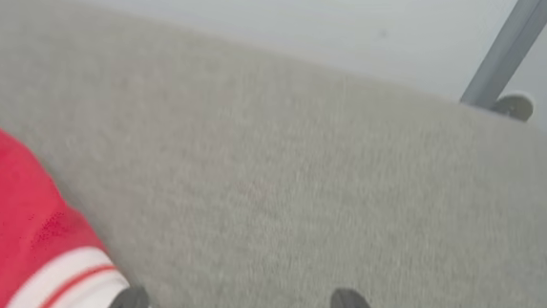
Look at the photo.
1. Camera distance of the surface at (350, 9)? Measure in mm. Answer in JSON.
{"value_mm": 481}
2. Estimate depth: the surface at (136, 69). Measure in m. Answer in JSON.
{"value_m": 0.300}
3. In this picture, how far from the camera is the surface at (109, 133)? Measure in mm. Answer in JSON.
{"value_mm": 255}
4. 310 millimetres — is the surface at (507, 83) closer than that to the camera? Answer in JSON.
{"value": false}
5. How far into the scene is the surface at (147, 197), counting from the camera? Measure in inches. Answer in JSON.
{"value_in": 9.1}
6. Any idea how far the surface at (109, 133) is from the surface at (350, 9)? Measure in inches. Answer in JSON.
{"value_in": 12.0}
